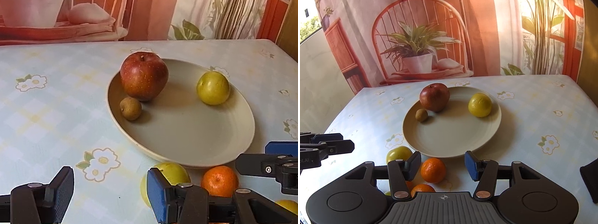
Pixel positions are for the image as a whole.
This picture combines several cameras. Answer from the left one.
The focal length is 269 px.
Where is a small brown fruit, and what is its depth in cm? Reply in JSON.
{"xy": [130, 108], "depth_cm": 31.7}
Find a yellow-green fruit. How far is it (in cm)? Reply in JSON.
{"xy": [212, 88], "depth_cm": 34.1}
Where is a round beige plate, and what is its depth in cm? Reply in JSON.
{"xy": [186, 150], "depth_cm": 30.2}
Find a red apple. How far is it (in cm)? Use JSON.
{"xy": [143, 76], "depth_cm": 31.7}
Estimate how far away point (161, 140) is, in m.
0.309
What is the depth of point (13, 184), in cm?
25.1
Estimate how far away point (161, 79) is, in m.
0.326
